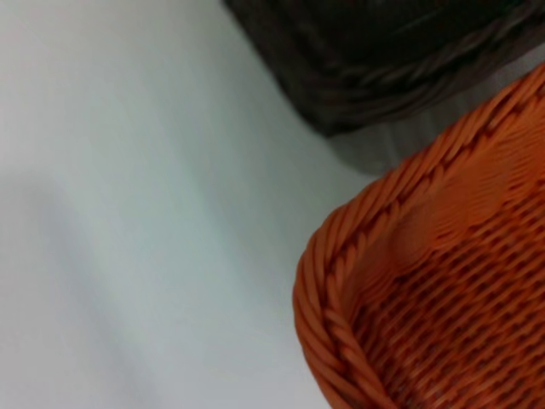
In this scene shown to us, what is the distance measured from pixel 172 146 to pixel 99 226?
0.177 ft

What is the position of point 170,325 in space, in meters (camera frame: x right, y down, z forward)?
(-0.053, 0.059, 0.253)

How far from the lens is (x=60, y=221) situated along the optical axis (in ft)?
0.853

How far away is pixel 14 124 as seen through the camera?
0.268 meters

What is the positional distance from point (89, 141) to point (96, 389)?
123mm

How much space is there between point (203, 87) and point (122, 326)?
0.127 metres

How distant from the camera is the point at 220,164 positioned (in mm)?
264

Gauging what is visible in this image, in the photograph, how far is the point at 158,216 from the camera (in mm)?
260

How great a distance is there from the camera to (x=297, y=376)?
0.250m

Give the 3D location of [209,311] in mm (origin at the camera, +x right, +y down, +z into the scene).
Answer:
(-34, 52, 254)

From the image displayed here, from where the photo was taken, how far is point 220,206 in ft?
0.857

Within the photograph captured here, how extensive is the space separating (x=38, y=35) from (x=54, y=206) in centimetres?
9.3

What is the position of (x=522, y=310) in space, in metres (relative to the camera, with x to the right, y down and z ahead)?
(0.114, 0.049, 0.244)

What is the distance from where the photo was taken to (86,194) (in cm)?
26.2

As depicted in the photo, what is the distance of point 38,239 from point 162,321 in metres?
0.074

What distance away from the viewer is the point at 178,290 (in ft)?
0.839

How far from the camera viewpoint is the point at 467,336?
241 millimetres

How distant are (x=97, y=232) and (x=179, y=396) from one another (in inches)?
3.53
